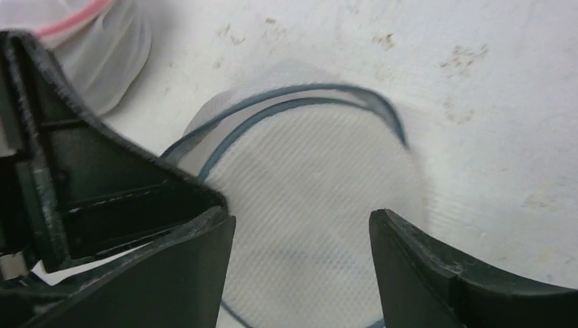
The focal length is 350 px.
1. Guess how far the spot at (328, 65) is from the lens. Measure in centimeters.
It's roughly 32.9 cm from the lens.
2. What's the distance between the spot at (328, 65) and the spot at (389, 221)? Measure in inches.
It's about 9.3 in.
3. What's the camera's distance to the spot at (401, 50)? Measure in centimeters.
The spot at (401, 50) sits about 30.6 cm away.
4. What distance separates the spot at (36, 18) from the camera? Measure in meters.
The depth is 0.325 m.
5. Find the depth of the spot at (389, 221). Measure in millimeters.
121 mm, roughly.
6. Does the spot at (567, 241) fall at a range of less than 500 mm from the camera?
yes
